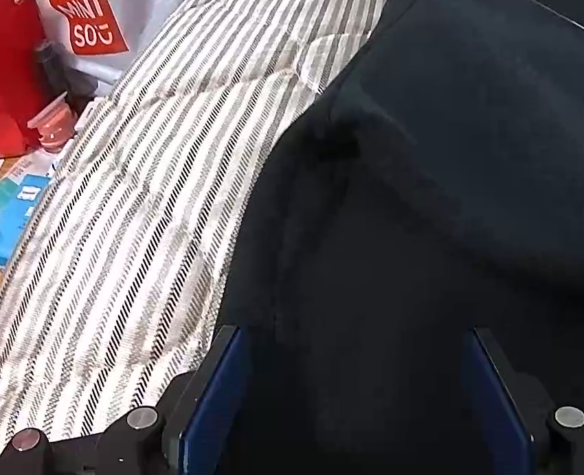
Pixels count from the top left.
Point (128, 5): more than 60cm from the lens or not?
A: Yes
B: No
Answer: B
Depth of point (330, 92) from the viewer?
A: 9.5cm
B: 16.1cm
Answer: B
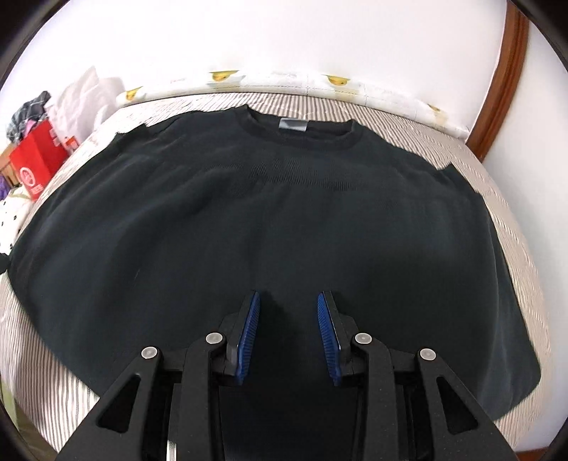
Point (320, 394): more than 20cm from the lens or not?
A: Yes
B: No
Answer: B
Depth of point (138, 309) from the viewer?
A: 22.0cm
B: 12.4cm
C: 7.0cm
D: 3.9cm
Answer: B
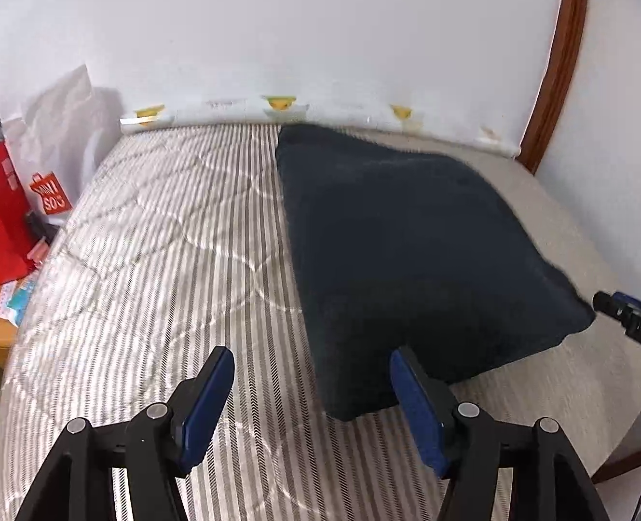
Point (404, 392): more than 4cm from the lens or not?
A: Yes
B: No
Answer: A
Depth of point (519, 157) from the viewer?
A: 68.5cm
B: 137.3cm
Answer: A
